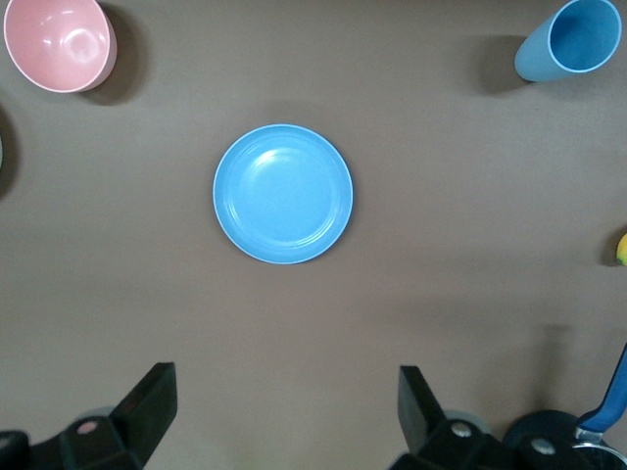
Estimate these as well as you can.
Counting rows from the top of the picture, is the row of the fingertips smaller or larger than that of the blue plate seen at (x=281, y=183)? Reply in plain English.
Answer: The row number is larger for the fingertips.
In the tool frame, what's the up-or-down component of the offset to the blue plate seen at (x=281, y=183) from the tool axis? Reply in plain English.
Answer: Around 9.1 cm up, I think.
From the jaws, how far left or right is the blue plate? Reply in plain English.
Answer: 3.5 cm to the left to line up with the blue plate.
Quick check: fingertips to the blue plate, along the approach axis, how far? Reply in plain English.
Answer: Close to 40.1 cm.
